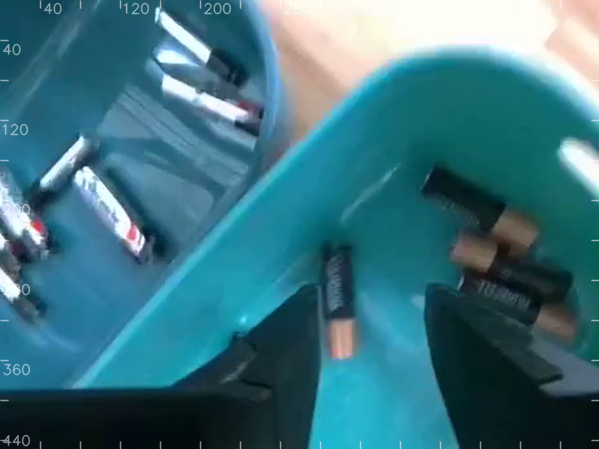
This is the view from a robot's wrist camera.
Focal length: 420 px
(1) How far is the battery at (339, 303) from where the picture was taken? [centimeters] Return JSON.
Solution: {"value_cm": 18.0}
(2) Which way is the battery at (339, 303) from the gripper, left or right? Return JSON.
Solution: {"value": "left"}
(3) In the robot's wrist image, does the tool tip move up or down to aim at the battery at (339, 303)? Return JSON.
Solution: {"value": "down"}
